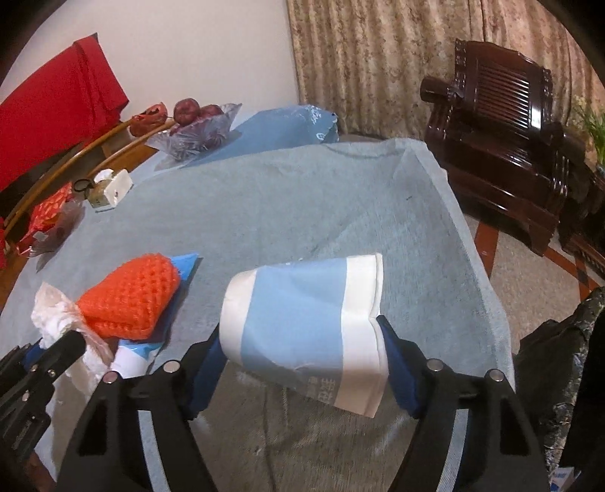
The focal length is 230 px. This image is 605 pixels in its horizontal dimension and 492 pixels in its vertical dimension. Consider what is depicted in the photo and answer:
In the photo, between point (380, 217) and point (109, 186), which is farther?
point (109, 186)

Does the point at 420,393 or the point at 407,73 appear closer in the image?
the point at 420,393

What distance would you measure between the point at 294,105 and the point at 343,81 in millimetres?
616

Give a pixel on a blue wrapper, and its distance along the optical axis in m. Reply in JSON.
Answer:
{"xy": [185, 265], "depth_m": 0.195}

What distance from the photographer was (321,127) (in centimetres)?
72.3

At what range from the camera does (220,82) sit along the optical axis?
1.361 metres

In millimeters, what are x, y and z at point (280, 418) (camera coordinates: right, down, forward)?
(-12, 89, 106)

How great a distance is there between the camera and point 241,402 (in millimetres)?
115

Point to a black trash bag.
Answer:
[560,363]

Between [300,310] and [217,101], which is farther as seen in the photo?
[217,101]

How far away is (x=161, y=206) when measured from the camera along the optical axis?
0.314 metres

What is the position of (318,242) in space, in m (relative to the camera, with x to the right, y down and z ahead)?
(0.013, -0.013, 0.197)

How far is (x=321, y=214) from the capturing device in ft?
0.730

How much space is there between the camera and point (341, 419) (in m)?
0.102

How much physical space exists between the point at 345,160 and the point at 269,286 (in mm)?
233

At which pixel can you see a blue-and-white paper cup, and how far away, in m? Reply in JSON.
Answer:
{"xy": [306, 326], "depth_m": 0.097}

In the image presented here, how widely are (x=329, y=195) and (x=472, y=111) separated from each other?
1494 mm

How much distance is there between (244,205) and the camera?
258 millimetres

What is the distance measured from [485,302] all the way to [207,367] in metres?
0.150

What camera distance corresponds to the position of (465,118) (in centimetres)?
98.4
